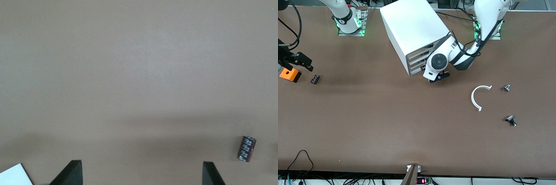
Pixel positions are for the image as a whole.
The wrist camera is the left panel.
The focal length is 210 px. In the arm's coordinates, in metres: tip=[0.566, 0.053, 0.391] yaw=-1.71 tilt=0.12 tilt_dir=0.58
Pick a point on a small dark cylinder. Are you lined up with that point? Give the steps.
Small dark cylinder: at (247, 148)
Spot straight below the gripper: (163, 109)
Offset right in the picture ≈ 0.213 m
Offset up in the picture ≈ -0.098 m
Picture right, in the arm's axes = (cos(yaw), sin(yaw)) = (cos(-1.71), sin(-1.71)) = (-0.139, -0.990)
Picture up, in the arm's axes = (-sin(yaw), cos(yaw)) = (0.990, -0.139)
Move = offset right * picture right + offset up * picture up = 0.213 * (-0.139, -0.990) + (-0.098) * (0.990, -0.139) = (-0.127, -0.197) m
Target = tip + move = (0.566, 0.053) + (-0.127, -0.197) = (0.439, -0.144) m
Distance to move = sqrt((-0.127)^2 + (-0.197)^2) = 0.234 m
Lined up (within 0.02 m)? 0.234 >= 0.02, so no
